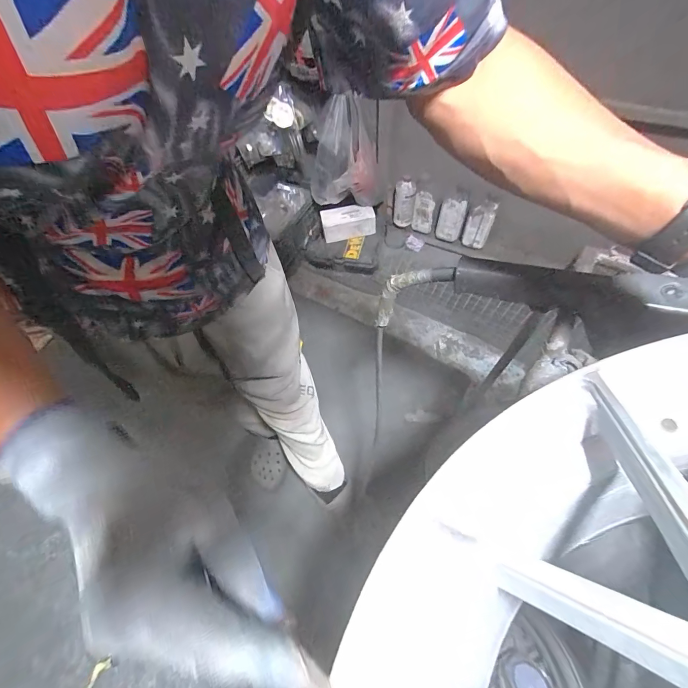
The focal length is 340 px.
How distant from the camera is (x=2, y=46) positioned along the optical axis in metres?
0.14

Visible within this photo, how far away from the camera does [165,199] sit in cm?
30.8

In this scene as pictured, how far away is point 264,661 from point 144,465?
0.12 meters

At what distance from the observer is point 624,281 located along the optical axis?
14.17 inches

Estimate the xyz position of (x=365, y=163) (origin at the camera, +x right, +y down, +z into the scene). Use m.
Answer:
(0.070, -0.604, 1.132)

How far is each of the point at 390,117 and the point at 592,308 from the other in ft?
3.21

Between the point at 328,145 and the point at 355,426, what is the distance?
3.030ft

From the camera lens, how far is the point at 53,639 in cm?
79.8

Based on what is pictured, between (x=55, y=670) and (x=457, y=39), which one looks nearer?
(x=457, y=39)

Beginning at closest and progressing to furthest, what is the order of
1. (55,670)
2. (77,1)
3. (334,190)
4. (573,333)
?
1. (77,1)
2. (573,333)
3. (55,670)
4. (334,190)

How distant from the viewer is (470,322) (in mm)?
1213

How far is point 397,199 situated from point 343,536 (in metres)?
1.16

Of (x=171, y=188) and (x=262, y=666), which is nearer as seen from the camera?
(x=262, y=666)

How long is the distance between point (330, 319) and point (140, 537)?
3.613ft

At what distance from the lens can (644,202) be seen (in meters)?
0.22

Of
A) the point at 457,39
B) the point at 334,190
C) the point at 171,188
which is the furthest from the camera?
the point at 334,190

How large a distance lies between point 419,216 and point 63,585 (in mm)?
1545

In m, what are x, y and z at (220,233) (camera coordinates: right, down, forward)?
(-0.158, -0.142, 0.434)

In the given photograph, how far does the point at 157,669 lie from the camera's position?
76.5 cm

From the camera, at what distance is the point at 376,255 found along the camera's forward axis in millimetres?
1307

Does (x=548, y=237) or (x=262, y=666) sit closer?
(x=262, y=666)

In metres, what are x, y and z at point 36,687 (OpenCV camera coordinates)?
(-0.691, 0.772, 0.763)

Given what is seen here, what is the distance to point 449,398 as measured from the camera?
3.545ft
